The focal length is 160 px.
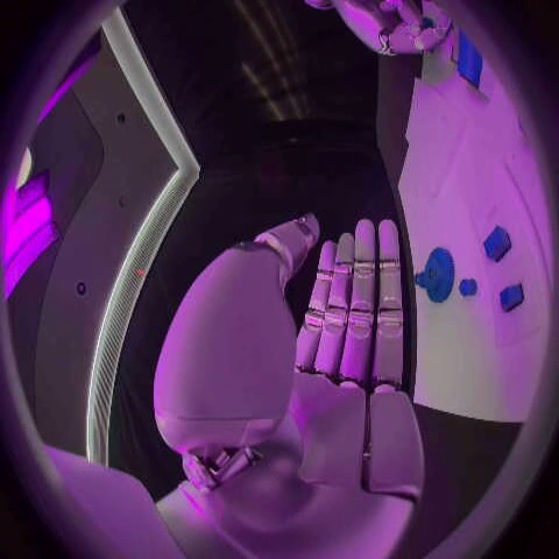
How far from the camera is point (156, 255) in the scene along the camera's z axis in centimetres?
108.9

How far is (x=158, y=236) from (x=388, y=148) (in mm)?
1583

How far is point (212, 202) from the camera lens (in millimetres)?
1070

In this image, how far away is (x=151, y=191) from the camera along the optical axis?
1048 millimetres

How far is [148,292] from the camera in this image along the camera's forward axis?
966 millimetres

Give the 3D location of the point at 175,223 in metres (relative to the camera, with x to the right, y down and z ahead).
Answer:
(-0.930, -0.401, 1.167)

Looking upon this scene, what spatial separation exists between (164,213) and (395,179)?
1604mm

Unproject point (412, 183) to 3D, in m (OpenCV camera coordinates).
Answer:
(0.260, -0.152, 0.221)

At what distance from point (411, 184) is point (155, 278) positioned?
1.46 meters

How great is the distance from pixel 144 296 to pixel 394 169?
5.144ft

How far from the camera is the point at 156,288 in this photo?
0.94m

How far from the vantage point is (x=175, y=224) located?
3.802ft

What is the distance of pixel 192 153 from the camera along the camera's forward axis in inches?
51.35

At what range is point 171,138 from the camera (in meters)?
1.11

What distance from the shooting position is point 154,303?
90.0 cm

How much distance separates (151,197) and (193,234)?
0.64m

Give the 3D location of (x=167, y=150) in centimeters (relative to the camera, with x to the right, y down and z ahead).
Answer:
(-111.5, -101.3, 109.9)
